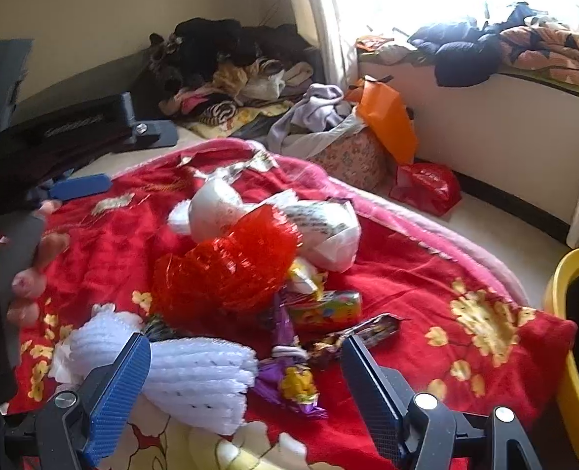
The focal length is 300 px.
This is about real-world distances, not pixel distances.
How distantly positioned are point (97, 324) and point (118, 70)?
7.300 feet

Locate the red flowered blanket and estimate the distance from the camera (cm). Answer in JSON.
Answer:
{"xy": [421, 273], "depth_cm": 26.1}

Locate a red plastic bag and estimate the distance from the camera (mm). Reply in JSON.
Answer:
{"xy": [223, 268], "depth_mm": 192}

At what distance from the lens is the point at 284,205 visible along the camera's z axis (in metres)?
0.267

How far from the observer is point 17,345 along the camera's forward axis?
0.105 metres

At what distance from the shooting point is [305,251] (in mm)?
244

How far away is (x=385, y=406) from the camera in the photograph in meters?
0.076

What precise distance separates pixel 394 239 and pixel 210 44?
1.710 m

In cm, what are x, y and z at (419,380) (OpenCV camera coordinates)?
(8.7, 9.1, 16.7)

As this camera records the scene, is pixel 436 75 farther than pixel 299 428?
Yes

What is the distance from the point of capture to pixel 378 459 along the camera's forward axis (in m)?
0.128

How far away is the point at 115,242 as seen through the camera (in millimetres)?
365

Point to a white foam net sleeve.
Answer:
(194,372)

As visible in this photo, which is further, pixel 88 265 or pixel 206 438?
pixel 88 265

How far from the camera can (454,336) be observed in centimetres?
19.5

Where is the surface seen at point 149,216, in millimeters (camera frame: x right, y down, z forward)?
(-218, -33, 440)

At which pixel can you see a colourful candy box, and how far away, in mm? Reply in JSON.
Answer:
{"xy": [327, 310], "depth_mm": 211}

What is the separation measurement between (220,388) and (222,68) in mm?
1750

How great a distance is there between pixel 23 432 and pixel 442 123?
1.701 metres

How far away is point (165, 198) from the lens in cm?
48.5

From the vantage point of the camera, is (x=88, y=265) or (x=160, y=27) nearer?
(x=88, y=265)
